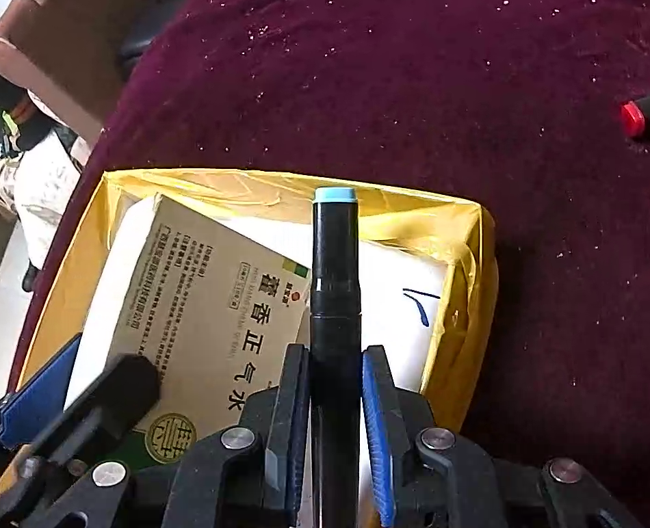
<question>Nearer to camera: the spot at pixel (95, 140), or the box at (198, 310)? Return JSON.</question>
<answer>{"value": "box at (198, 310)"}</answer>
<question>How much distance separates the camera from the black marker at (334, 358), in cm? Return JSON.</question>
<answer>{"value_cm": 11.5}</answer>
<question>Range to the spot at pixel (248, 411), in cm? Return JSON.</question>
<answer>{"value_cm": 9.4}</answer>
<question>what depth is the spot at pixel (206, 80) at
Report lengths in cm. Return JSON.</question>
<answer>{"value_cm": 30.0}</answer>
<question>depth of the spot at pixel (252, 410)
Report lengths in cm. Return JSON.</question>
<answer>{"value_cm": 9.5}</answer>
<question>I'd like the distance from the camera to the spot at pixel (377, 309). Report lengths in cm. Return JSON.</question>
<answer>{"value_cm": 16.4}</answer>
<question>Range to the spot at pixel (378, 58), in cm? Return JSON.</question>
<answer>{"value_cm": 22.5}</answer>
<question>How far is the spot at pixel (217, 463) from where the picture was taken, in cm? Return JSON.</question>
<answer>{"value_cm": 7.2}</answer>
